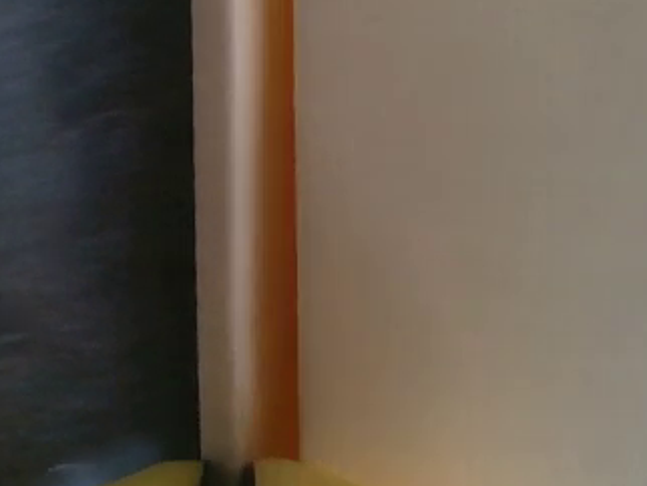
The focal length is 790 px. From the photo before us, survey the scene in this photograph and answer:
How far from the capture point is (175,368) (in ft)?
0.34

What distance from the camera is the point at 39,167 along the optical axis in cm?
7.9

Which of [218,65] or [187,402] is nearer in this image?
[218,65]

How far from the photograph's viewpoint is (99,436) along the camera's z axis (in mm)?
96

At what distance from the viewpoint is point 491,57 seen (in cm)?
9.2

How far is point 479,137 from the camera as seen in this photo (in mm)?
95

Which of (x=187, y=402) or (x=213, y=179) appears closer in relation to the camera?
(x=213, y=179)

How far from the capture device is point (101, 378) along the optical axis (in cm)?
9.3

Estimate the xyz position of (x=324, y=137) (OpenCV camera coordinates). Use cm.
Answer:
(0.0, -1.2, 9.0)

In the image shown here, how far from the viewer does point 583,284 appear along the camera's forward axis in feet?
0.33

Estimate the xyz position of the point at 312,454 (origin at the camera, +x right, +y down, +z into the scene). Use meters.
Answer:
(-0.002, 0.026, 0.100)

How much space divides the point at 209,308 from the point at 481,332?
0.03m

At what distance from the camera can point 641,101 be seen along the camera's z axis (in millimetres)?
95

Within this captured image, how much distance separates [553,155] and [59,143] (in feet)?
0.19

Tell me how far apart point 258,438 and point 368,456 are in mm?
16

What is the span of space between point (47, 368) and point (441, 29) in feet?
0.19

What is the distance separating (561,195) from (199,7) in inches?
1.90

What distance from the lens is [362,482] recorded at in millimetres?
102

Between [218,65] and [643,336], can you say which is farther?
[643,336]

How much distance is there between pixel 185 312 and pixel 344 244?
0.076 feet

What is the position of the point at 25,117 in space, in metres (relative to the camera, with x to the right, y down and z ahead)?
(-0.030, -0.013, 0.076)
